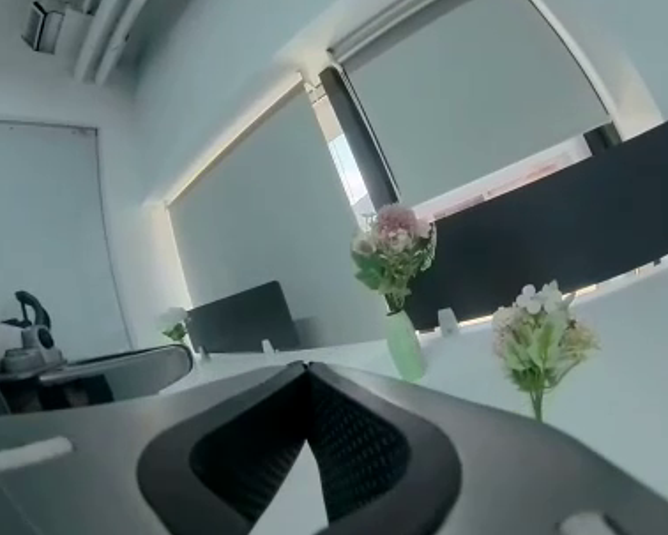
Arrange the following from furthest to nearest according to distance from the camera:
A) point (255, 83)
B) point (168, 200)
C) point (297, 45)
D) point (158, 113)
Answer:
point (168, 200), point (158, 113), point (255, 83), point (297, 45)

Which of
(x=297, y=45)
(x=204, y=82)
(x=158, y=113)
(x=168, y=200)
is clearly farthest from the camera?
(x=168, y=200)

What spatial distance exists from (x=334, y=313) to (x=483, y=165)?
0.70 m

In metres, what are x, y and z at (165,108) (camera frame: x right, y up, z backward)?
(-0.948, 0.879, -1.164)

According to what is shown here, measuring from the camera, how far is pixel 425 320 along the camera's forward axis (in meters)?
0.61

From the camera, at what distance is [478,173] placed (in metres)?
0.70

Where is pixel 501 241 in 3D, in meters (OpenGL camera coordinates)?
(0.337, 0.047, -0.491)

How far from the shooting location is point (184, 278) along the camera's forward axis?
153.4 cm

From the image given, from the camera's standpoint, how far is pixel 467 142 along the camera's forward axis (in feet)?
2.28

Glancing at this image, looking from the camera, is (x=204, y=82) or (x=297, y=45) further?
(x=204, y=82)

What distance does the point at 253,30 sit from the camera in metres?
0.76

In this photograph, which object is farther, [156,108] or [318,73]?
[156,108]

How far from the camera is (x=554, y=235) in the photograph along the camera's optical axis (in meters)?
0.43

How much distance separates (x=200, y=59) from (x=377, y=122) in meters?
0.94

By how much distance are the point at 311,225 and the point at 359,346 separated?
473 millimetres

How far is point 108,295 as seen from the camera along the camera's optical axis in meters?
1.21

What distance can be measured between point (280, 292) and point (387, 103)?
0.73 meters

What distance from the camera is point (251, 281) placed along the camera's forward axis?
1195 mm

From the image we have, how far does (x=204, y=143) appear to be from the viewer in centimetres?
109.9

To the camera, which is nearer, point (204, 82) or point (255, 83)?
point (255, 83)

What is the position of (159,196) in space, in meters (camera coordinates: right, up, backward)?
(-1.076, 0.419, -1.410)

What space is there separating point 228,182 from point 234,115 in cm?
32.0

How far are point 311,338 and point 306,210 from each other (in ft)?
1.67
